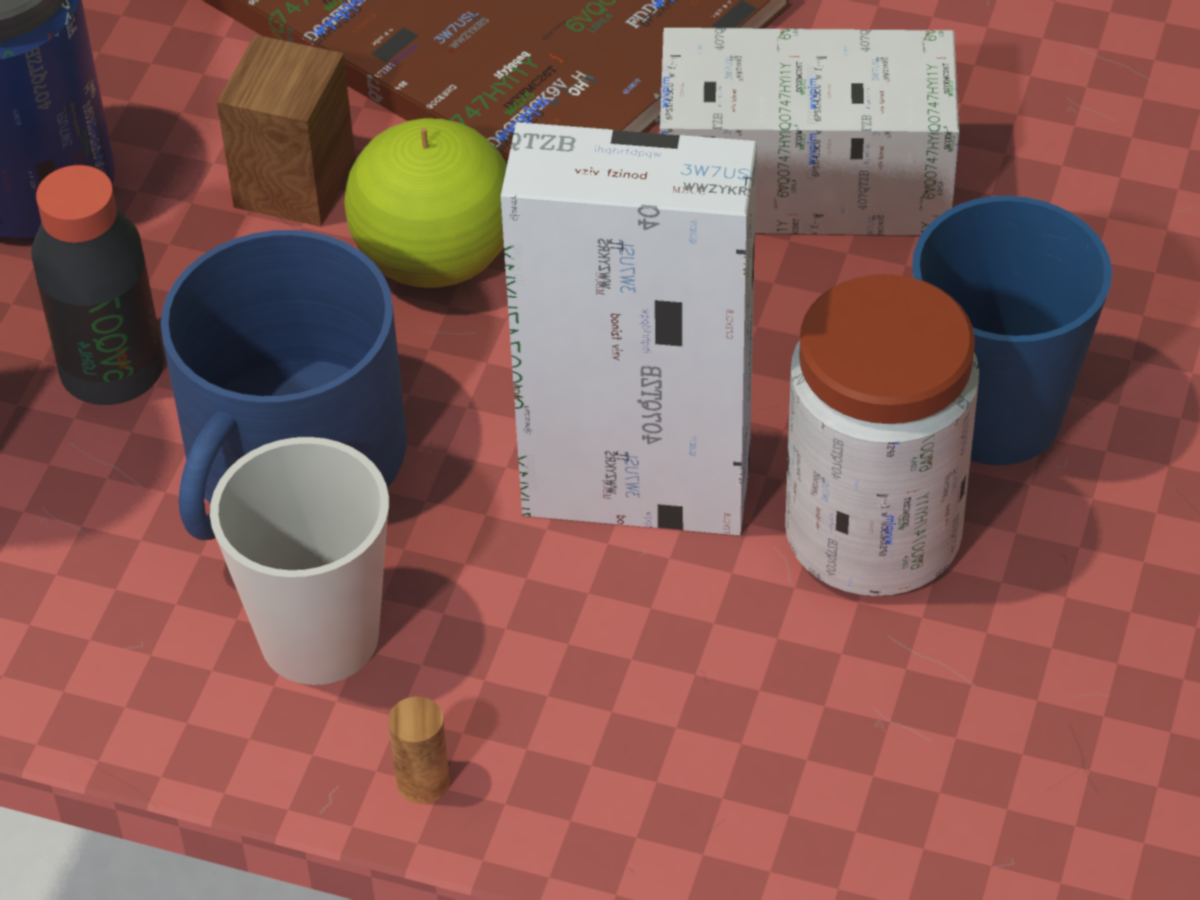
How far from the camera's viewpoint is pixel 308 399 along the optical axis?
47.98 inches

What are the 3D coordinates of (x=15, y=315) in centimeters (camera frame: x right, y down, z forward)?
(-25.0, -5.8, 135.6)

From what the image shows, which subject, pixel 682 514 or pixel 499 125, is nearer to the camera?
pixel 682 514

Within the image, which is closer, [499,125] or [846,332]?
[846,332]

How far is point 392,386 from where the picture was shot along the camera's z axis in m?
1.260

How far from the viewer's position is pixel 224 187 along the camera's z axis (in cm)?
140.2

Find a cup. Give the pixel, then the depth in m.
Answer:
[1019,293], 1.293 m

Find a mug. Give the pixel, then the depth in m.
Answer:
(280,345), 1.323 m

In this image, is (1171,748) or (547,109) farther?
(547,109)

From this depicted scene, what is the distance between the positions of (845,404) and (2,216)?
0.412m

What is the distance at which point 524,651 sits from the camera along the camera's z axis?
4.059 feet

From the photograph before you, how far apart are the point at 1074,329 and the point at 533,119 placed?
298mm

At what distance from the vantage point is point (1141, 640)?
4.048ft

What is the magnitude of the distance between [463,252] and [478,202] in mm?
22

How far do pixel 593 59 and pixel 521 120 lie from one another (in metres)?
0.050

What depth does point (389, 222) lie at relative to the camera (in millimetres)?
1316

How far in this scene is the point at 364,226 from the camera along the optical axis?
1.325m

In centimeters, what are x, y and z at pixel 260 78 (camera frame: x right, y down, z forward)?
(-14.5, -15.9, 135.3)

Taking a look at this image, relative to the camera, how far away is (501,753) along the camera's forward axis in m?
1.207
